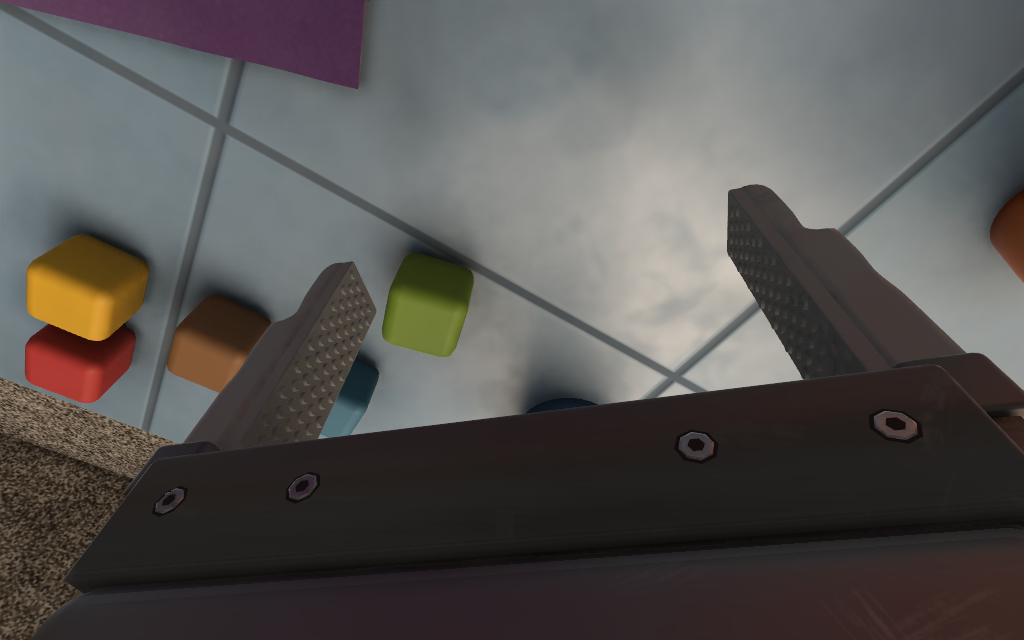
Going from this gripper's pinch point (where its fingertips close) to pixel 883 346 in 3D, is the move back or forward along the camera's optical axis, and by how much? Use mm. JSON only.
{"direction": "back", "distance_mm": 72}

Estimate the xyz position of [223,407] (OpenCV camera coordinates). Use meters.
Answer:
(-0.062, 0.019, 0.107)

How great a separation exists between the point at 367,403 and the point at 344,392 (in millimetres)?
13

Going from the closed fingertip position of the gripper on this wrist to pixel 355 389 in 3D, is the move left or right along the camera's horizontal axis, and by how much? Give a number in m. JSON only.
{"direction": "left", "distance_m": 0.086}

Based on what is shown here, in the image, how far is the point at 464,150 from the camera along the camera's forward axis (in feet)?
0.663

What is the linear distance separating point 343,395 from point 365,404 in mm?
12

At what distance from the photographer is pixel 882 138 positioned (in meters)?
0.190

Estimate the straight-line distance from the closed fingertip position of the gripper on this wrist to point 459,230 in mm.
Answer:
81

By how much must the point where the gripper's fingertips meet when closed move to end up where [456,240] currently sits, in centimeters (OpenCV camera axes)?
(-3.2, -1.7, 7.5)

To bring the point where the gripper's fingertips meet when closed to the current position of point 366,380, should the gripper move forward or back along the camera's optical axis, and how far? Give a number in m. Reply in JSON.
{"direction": "forward", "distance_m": 0.110}

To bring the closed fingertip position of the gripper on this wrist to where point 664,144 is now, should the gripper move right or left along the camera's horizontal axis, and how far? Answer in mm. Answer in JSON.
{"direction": "right", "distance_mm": 53}

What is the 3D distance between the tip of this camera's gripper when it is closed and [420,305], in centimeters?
7.3

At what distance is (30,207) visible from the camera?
22.8 centimetres

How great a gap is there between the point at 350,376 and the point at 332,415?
21 millimetres

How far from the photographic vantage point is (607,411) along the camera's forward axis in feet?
0.214

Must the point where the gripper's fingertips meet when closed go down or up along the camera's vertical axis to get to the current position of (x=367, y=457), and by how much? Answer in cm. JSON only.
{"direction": "down", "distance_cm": 3.8}

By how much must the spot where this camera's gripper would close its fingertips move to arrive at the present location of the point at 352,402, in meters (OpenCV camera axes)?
(-0.086, 0.060, 0.097)

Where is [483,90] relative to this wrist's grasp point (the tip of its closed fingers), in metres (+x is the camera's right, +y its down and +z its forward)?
(-0.018, -0.067, 0.037)

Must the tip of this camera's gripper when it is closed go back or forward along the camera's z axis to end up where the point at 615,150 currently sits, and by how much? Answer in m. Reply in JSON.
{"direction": "forward", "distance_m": 0.047}

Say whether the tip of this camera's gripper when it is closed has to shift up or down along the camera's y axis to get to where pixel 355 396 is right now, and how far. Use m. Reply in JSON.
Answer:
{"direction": "down", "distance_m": 0.058}
